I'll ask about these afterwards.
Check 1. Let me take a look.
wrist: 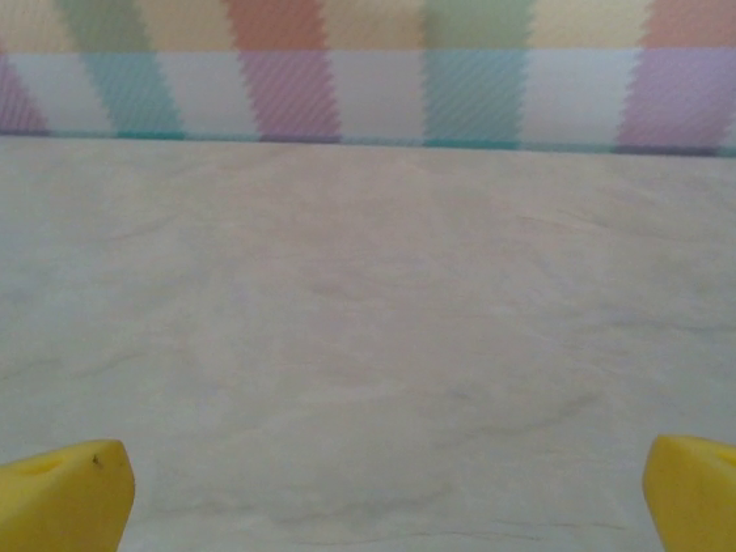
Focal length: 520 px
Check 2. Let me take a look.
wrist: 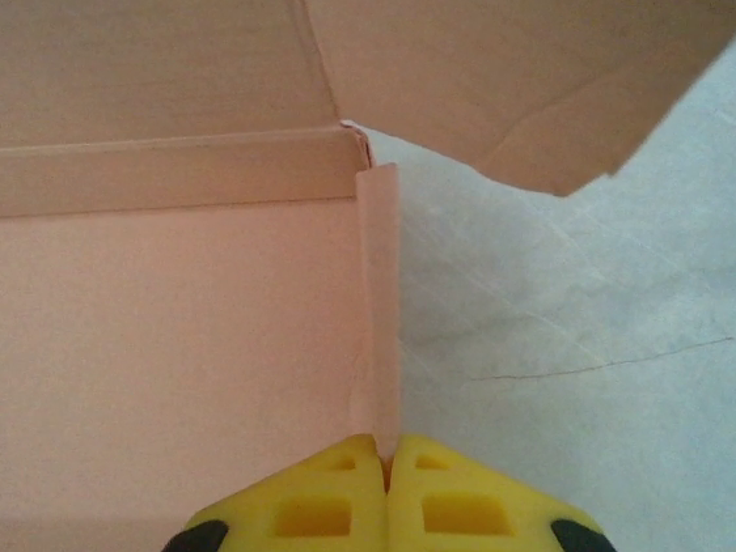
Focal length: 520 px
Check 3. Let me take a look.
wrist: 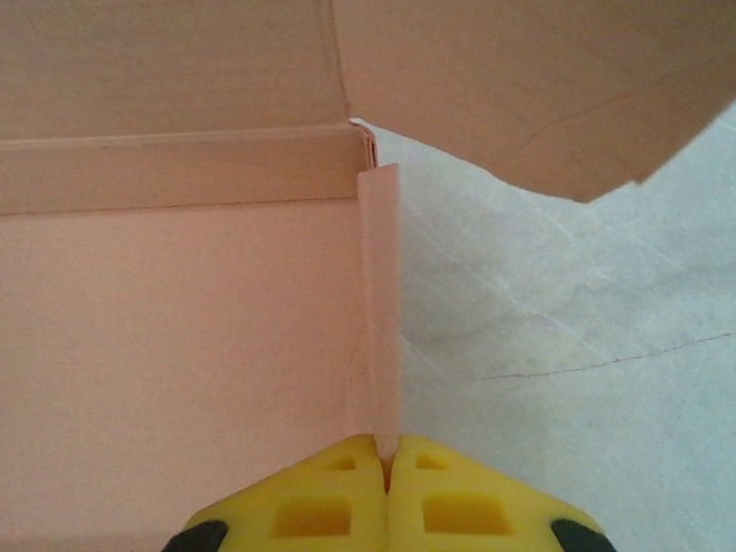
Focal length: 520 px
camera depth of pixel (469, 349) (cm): 12.1
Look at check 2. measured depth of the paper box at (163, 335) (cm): 12.7
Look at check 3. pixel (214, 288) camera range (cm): 12.6
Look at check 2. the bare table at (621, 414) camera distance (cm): 11.4
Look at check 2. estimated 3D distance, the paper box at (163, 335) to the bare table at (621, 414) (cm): 10.9
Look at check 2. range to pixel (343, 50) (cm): 6.3
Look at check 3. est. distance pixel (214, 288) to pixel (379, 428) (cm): 6.0
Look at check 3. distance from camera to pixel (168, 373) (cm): 12.8
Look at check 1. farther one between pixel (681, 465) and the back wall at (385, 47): back wall at (385, 47)
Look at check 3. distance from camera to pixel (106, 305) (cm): 12.9
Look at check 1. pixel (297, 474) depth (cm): 27.3
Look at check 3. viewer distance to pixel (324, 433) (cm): 12.4
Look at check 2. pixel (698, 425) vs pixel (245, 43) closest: pixel (245, 43)
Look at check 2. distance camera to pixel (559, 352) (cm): 11.6
